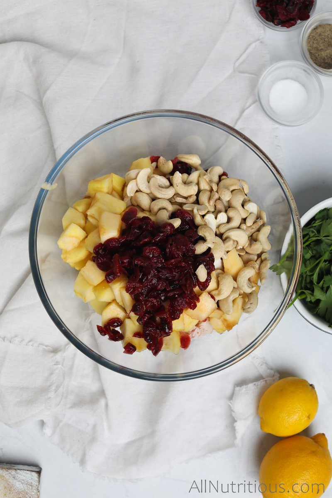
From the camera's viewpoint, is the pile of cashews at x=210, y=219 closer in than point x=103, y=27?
yes
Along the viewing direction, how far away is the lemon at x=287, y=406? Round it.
68 centimeters
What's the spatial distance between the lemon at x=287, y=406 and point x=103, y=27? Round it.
45 centimeters
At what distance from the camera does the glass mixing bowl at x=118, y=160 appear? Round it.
70 centimeters
